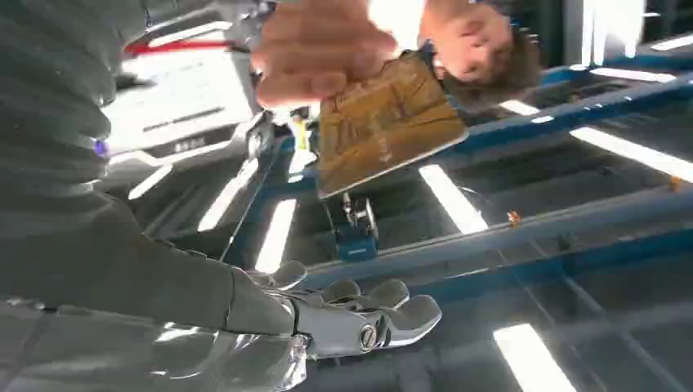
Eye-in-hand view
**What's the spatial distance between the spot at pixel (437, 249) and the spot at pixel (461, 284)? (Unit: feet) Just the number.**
1.0

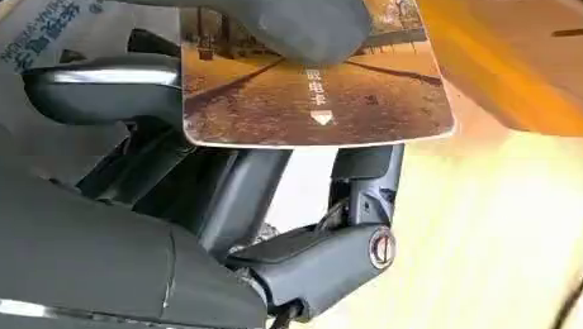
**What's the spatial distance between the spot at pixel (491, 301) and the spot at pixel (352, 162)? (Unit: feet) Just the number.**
0.6

